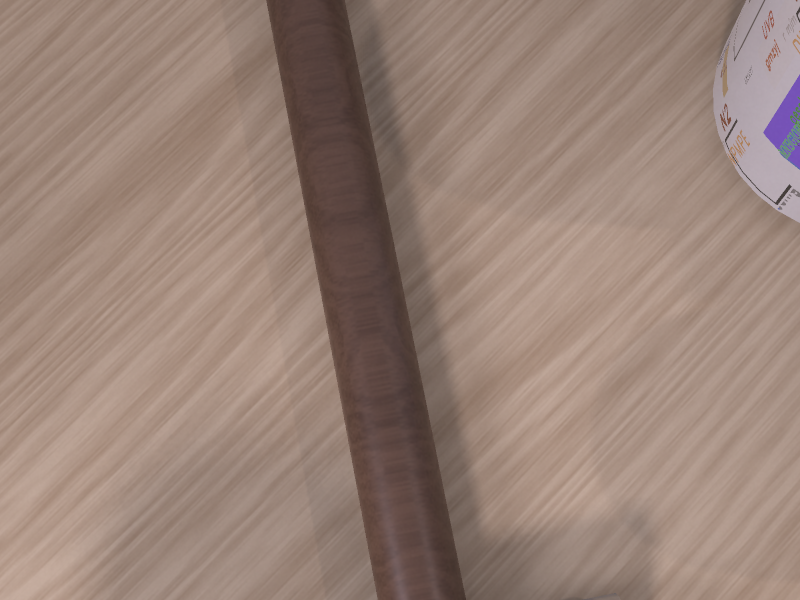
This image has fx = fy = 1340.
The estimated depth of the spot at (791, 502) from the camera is 40 centimetres.
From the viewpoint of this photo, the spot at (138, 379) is 42 centimetres away.
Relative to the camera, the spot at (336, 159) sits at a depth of 41 centimetres.
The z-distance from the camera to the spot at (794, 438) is 41 centimetres.
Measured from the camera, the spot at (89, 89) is 44 centimetres away.
